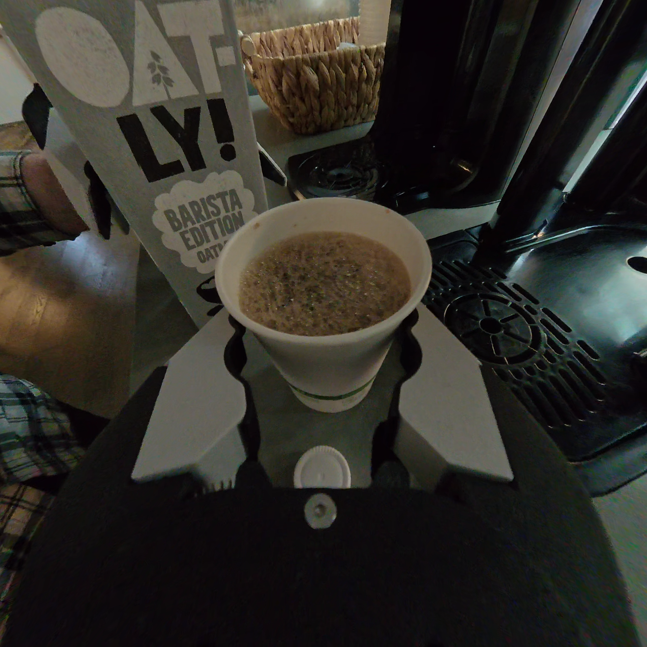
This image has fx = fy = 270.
Quick one: depth of point (586, 228)?
[1] 50.1cm
[2] 12.1cm
[3] 24.6cm

[3]

Quick one: depth of point (356, 285)?
[1] 12.5cm
[2] 39.8cm
[3] 22.3cm

[1]

Quick one: depth of point (32, 402)?
[1] 54.0cm
[2] 33.1cm
[3] 88.1cm

[2]

Quick one: depth of point (527, 394)?
[1] 7.9cm
[2] 16.3cm

[2]

Quick one: depth of point (139, 132)?
[1] 11.5cm
[2] 6.9cm
[3] 4.2cm
[4] 19.0cm

[1]

Quick one: depth of point (123, 322)?
[1] 99.8cm
[2] 164.5cm

[2]

Compute the norm of the vector from point (432, 91) to point (586, 228).
[1] 47.9cm
[2] 25.7cm

[2]

